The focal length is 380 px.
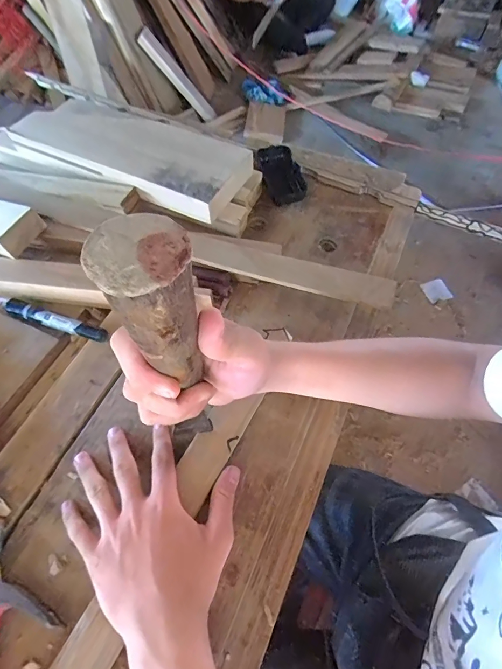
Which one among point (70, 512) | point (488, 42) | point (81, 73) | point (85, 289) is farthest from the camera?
point (488, 42)

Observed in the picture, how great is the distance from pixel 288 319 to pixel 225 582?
264 millimetres

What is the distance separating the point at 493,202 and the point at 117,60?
194.9 centimetres

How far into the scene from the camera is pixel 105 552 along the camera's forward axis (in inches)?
11.28

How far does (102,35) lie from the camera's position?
181.7cm

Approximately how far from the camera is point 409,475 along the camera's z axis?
1.199 m

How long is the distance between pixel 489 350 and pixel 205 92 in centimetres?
265.9

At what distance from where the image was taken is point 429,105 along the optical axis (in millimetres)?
2189

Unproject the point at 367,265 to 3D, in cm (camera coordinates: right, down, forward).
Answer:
(15.0, -8.9, 48.5)

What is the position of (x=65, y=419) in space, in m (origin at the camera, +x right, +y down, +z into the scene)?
(-0.189, 0.086, 0.382)

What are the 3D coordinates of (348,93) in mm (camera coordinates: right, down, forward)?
(551, -1359, 2118)

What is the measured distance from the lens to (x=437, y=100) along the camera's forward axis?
2204 mm

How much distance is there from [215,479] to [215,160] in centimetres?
37.5

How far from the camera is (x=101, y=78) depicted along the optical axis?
5.941 ft

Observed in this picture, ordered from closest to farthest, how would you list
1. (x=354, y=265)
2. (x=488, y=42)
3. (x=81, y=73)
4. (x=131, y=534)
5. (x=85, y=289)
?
(x=131, y=534) < (x=85, y=289) < (x=354, y=265) < (x=81, y=73) < (x=488, y=42)

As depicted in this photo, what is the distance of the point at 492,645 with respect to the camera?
254 millimetres

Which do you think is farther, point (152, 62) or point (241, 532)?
point (152, 62)

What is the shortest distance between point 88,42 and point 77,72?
5.91 inches

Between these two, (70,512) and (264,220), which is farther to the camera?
(264,220)

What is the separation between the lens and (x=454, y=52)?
2.200 meters

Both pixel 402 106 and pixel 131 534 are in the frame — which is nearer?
pixel 131 534

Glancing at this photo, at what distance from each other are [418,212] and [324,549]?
1.552 ft

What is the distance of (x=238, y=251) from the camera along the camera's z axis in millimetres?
435
